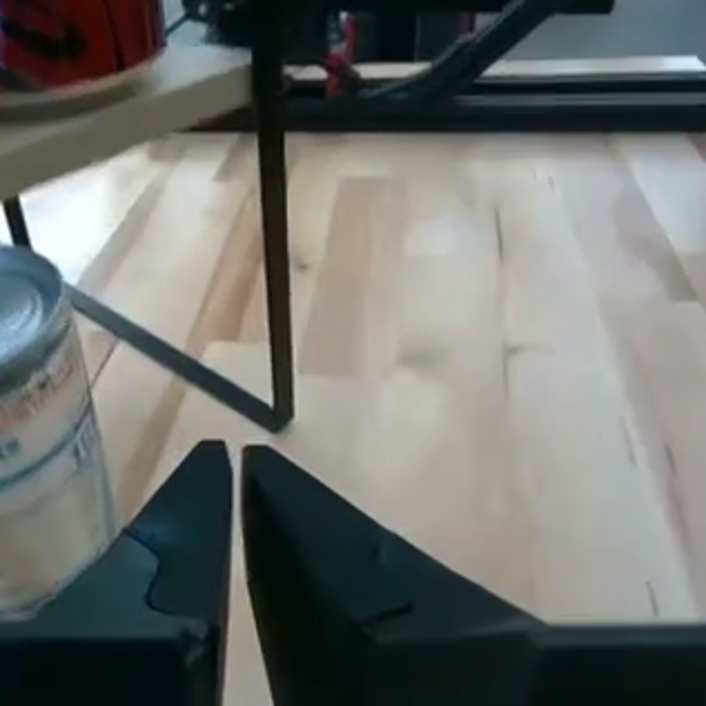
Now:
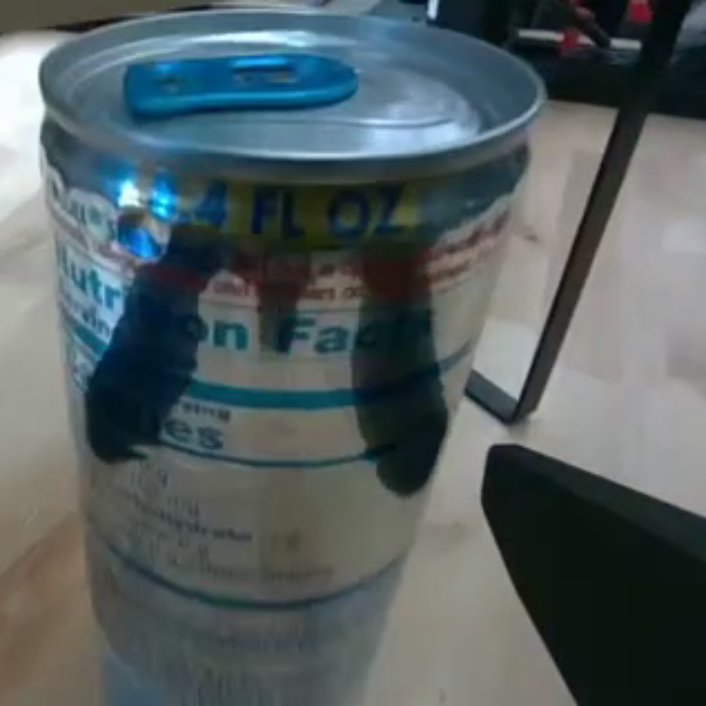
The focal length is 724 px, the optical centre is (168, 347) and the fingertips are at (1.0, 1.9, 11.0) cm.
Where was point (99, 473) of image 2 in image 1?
out of view
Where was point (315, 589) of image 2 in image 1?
[27, 594]
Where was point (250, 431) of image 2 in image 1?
out of view
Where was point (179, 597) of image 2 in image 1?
out of view
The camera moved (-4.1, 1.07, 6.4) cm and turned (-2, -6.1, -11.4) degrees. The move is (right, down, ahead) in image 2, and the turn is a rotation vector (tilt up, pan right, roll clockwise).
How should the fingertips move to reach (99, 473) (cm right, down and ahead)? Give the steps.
Same point in image 1: out of view, so can't triangulate
Depth ≈ 9.0 cm
Right of the camera = (x − centre x) × depth ÷ focal length = (99 − 168) × 9.0 ÷ 724 = -0.9 cm
Down from the camera = (y − centre y) × depth ÷ focal length = (473 − 347) × 9.0 ÷ 724 = 1.6 cm
Offset = (right, down, depth) − fingertips = (-0.9, 1.6, 9.0) − (1.0, 1.9, 11.0) = (-1.9, -0.3, -2.0) cm
Would the fingertips close on that exact spot? yes
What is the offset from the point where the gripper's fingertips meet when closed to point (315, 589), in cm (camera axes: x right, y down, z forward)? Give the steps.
Same point in image 1: (27, 594)
Lens distortion: small
Without the rotation = (27, 594) rotated by (2, 6.1, 11.4) degrees = (64, 538)
Parallax in x = 64 − 315 = -251 px
Pixels from centre = 64 − 168 = -104 px
Depth = (focal length × move right − pixels from centre × move ahead) ÷ parallax = (724 × (-4.1) − (-104) × 6.4) ÷ (-251) = (-2968.4 − (-665.6)) ÷ (-251) = -2302.8 ÷ (-251) = 9.2 cm
Right of the camera = (x − centre x) × depth ÷ focal length = (315 − 168) × 9.2 ÷ 724 = 1.9 cm
Down from the camera = (y − centre y) × depth ÷ focal length = (589 − 347) × 9.2 ÷ 724 = 3.1 cm
Offset = (right, down, depth) − fingertips = (1.9, 3.1, 9.2) − (1.0, 1.9, 11.0) = (0.9, 1.2, -1.8) cm
Would the fingertips close on that exact spot? yes
